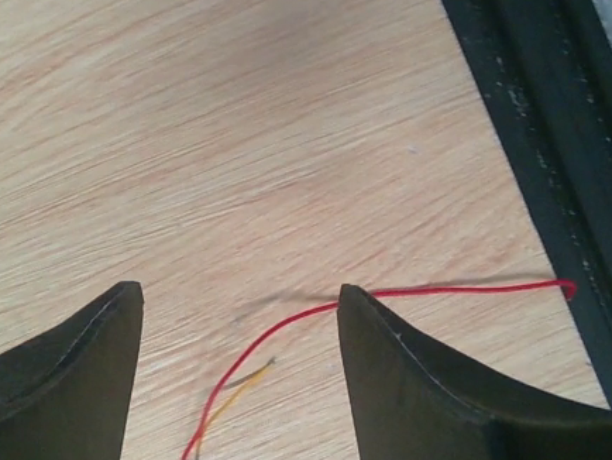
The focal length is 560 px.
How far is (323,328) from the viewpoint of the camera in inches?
8.53

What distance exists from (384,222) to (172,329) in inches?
3.64

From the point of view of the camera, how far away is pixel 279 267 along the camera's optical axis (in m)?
0.21

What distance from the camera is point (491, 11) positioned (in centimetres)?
22.4

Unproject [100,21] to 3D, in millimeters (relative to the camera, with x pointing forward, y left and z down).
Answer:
(201, 77, -78)

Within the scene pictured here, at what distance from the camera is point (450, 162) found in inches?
8.22

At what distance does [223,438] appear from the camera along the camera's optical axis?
0.22 meters

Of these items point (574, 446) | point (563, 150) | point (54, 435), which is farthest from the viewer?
point (563, 150)

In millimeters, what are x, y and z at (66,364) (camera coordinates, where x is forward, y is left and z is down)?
(85, 38, 22)

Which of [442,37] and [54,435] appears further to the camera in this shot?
[442,37]

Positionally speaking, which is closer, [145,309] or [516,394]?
[516,394]

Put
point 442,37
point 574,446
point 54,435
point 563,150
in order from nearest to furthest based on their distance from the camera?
point 574,446 → point 54,435 → point 442,37 → point 563,150

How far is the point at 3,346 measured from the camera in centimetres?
21.7

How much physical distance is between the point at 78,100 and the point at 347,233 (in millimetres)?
115

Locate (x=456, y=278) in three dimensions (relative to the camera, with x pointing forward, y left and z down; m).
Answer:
(0.214, -0.056, 0.018)

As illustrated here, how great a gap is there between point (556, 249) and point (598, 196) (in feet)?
0.09

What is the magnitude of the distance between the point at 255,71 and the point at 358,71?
0.124ft

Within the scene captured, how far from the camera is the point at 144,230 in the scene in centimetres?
21.1

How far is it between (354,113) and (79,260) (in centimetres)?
12.1

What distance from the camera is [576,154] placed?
9.01 inches

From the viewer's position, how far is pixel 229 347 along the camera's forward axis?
8.56 inches

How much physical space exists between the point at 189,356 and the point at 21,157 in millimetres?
103
